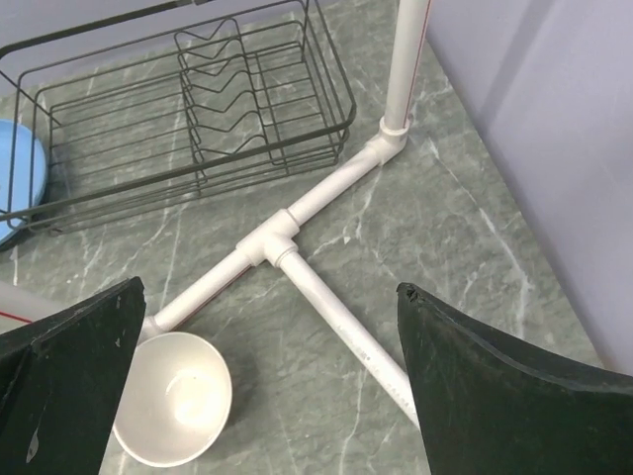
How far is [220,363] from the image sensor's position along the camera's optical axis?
1.316 feet

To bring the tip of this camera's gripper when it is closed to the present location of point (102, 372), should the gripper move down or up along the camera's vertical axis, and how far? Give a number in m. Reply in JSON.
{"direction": "down", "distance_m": 0.019}

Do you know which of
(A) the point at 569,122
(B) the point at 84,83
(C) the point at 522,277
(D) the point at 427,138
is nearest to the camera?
(A) the point at 569,122

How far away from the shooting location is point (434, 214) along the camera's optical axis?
50.2cm

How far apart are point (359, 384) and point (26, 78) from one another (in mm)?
643

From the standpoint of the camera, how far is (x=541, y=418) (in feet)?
0.219

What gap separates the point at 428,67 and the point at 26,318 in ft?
1.789

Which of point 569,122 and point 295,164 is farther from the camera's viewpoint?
point 295,164

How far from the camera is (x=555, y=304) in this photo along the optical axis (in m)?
0.456

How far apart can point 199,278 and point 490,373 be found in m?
0.438

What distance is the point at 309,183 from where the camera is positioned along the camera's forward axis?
0.527m

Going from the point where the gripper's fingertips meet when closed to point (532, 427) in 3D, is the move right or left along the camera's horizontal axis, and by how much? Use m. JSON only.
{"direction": "right", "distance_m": 0.051}

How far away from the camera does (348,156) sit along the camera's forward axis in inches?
21.20

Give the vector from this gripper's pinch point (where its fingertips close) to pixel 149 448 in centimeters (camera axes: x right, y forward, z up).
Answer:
(-13.5, 23.0, -17.4)

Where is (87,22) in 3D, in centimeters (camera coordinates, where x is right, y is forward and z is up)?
(-31.9, 56.7, 29.9)

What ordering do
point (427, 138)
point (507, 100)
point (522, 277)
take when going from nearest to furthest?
point (522, 277), point (507, 100), point (427, 138)

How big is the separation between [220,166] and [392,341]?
298mm

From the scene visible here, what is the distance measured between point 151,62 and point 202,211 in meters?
0.273

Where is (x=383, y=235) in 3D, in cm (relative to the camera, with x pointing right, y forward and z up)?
(7.4, 49.5, 0.3)

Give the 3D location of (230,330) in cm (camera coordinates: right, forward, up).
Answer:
(-9.4, 46.1, -10.0)

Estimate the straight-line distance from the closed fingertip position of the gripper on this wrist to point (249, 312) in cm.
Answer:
33.1

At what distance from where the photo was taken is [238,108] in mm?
578

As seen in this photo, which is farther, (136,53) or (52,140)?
(136,53)

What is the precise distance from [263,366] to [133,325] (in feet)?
1.074

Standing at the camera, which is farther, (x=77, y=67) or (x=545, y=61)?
(x=77, y=67)

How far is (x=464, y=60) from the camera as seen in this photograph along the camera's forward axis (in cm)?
56.5

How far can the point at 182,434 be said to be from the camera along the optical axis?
417 mm
